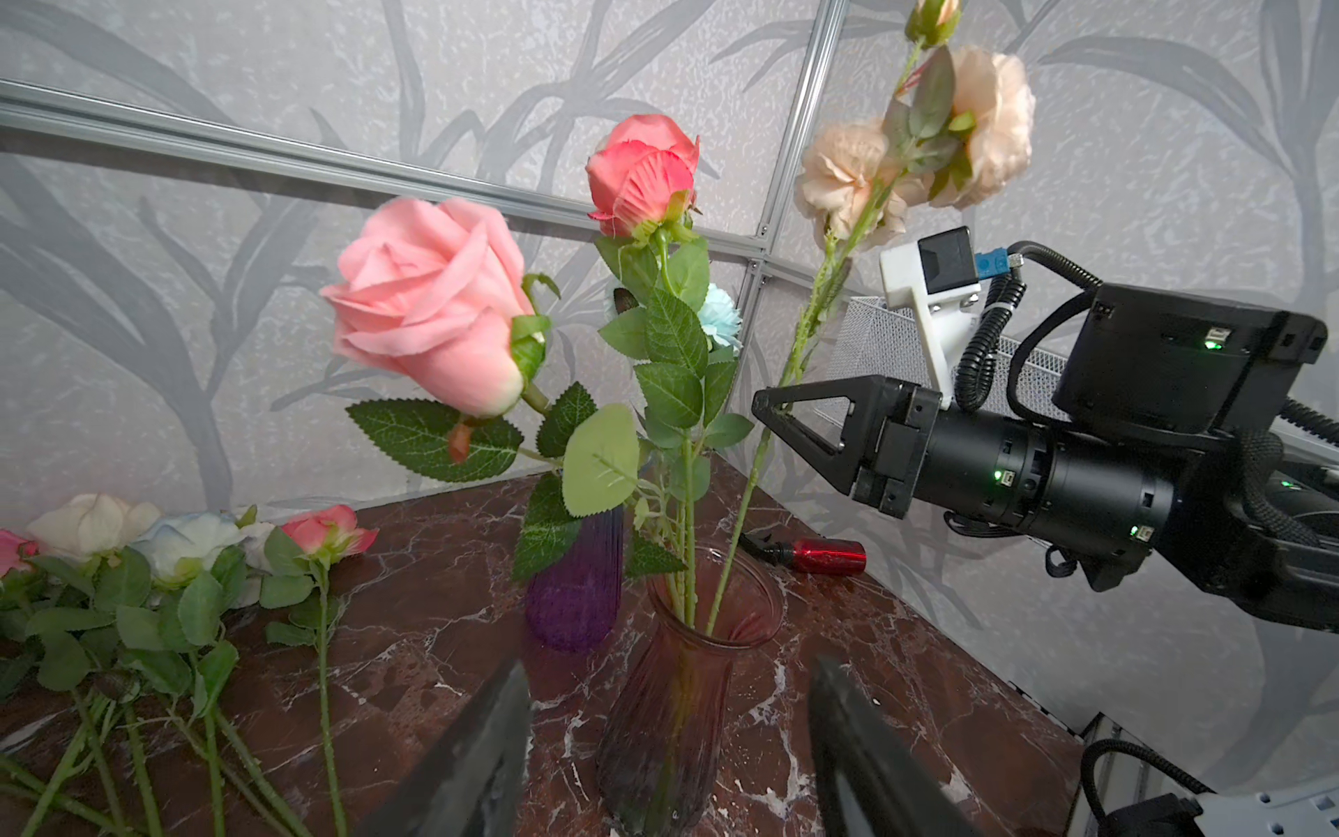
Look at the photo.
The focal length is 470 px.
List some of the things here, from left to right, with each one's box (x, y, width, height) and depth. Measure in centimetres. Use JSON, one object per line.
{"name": "white artificial rose", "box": [130, 513, 115, 75], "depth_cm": 40.2}
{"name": "white artificial rose", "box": [239, 522, 36, 51], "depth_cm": 47.6}
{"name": "pink artificial rose", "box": [281, 505, 97, 61], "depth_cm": 51.5}
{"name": "pink artificial rose", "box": [321, 199, 213, 218], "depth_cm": 13.5}
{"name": "pink artificial rose", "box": [586, 115, 113, 121], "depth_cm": 27.2}
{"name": "pink glass vase", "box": [596, 550, 186, 287], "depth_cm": 34.8}
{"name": "light blue flower", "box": [697, 283, 44, 69], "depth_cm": 32.1}
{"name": "red screwdriver", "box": [740, 533, 126, 42], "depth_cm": 70.5}
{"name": "white artificial rose", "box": [800, 123, 107, 116], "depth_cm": 24.1}
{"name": "white artificial rose", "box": [931, 46, 104, 164], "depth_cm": 18.6}

